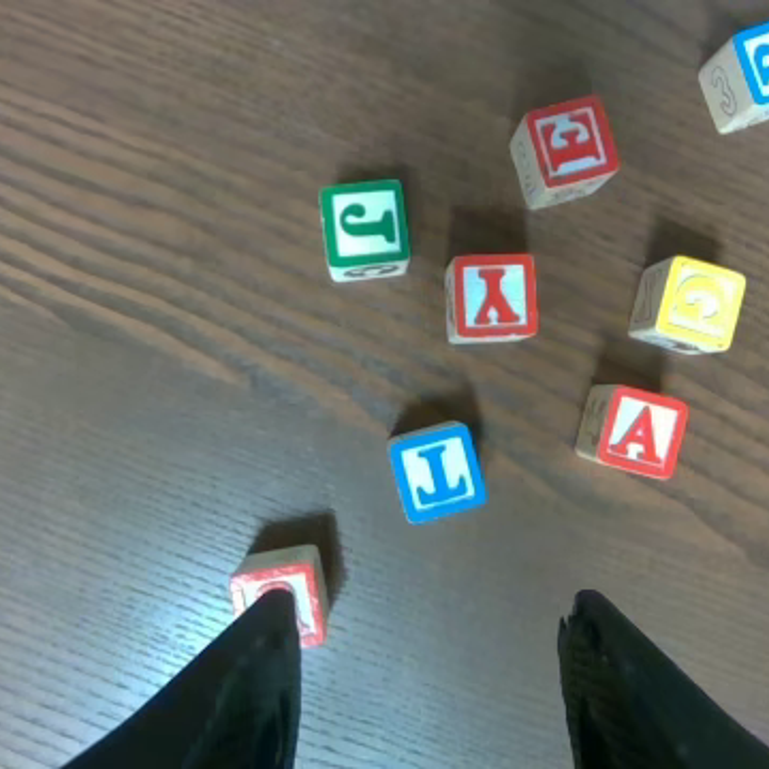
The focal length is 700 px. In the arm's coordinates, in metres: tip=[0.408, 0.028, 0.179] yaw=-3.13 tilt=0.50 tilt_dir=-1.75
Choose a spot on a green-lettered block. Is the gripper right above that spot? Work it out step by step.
Green-lettered block: pixel (362, 206)
Going straight down, the gripper lands at: (376, 484)
Offset right in the image ≈ -0.007 m
Offset up in the image ≈ 0.103 m
Image right, in the arm's axes = (cos(yaw), sin(yaw)) = (cos(-3.13), sin(-3.13)) = (-1.000, -0.012)
Image up, in the arm's axes = (-sin(yaw), cos(yaw)) = (0.012, -1.000)
Move = offset right · image right + offset up · image up = -0.007 · (-1.000, -0.012) + 0.103 · (0.012, -1.000) = (0.008, -0.103) m
Target = tip + move = (0.408, 0.028) + (0.008, -0.103) = (0.416, -0.075) m
Length of the move = √(0.008² + (-0.103)²) = 0.103 m
Lined up (within 0.02 m)? 0.103 ≥ 0.02, so no
